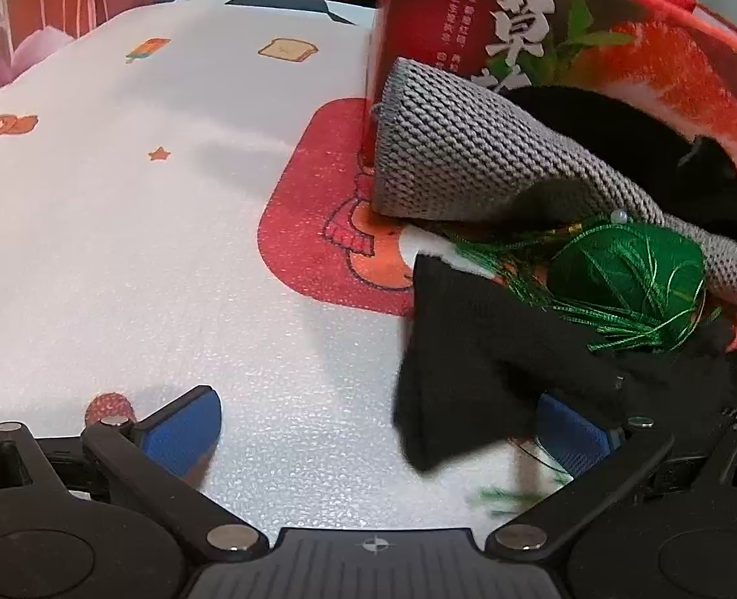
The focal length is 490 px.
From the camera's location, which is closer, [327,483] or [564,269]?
[327,483]

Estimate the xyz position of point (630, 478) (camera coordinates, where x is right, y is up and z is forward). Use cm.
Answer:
(4.5, -3.2, 7.2)

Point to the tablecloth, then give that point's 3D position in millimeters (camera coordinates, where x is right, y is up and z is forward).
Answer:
[124,227], at (-111, 31, 200)

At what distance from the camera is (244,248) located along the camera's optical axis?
0.669ft

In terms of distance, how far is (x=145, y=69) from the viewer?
11.92 inches

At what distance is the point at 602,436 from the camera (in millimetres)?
98

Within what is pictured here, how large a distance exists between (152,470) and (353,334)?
11.3cm

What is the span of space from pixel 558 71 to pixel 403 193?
0.327 feet

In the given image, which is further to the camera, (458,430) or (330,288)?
(330,288)

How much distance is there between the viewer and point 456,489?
0.490ft

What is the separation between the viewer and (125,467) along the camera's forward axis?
0.254 ft

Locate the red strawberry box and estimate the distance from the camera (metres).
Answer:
(615,32), 0.183 metres

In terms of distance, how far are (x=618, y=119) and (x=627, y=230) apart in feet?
0.172

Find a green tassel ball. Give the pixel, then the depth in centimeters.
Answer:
(628, 274), 16.4 centimeters

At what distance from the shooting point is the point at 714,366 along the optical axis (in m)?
0.162

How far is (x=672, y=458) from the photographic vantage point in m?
0.081

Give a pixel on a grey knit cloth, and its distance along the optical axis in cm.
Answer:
[465, 162], 18.3 cm

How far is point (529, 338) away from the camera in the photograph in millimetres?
153

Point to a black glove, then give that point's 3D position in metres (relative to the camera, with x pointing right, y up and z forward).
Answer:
(491, 359), at (0.040, -0.020, 0.154)

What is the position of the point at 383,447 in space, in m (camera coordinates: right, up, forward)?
(0.005, -0.049, 0.156)

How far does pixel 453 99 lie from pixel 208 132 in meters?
0.149

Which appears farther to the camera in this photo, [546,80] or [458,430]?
[546,80]
